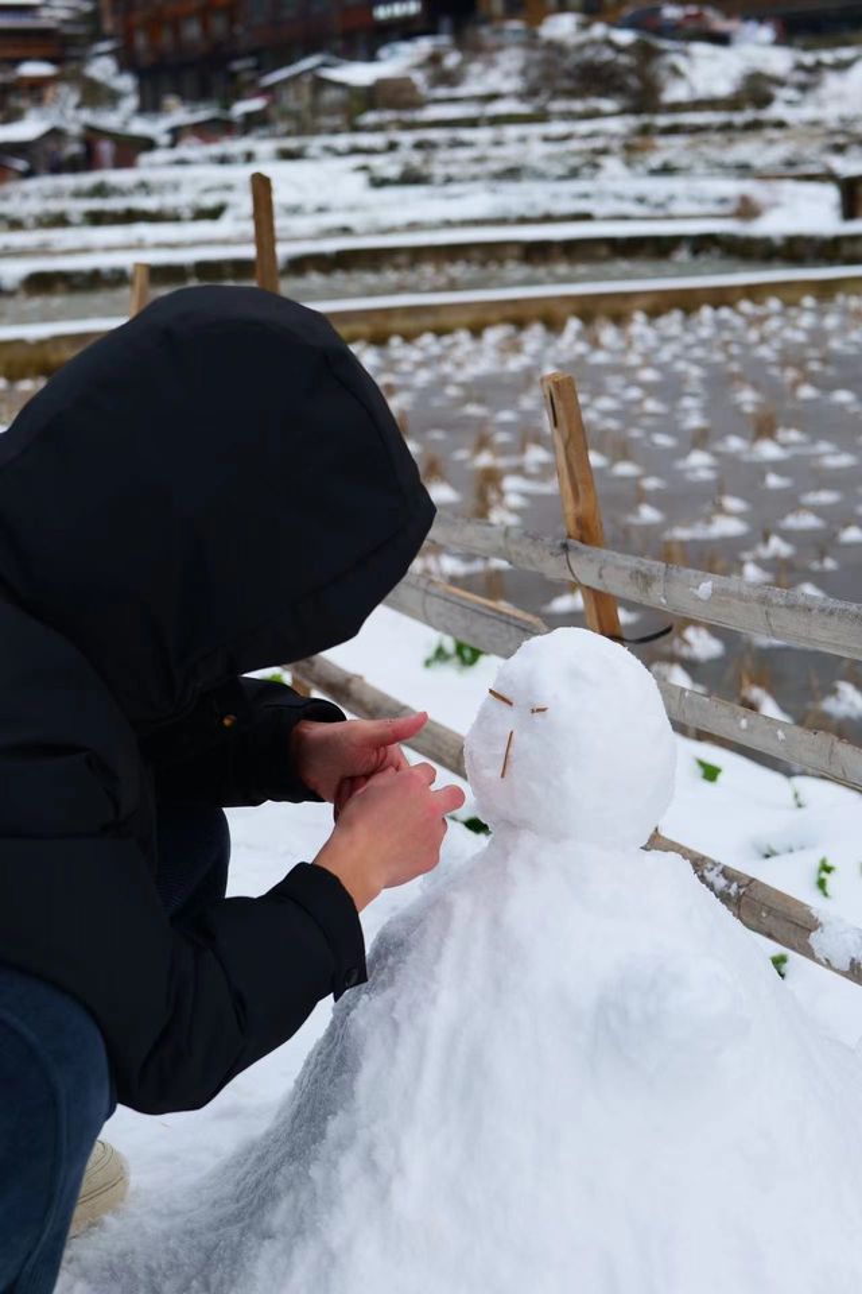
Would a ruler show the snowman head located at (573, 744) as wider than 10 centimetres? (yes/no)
yes
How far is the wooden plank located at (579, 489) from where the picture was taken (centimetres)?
314.5 centimetres
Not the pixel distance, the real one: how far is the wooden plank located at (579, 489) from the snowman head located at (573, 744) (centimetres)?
139.7 centimetres
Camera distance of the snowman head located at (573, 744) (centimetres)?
179.4 centimetres
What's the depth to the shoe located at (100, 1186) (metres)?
2.063 metres
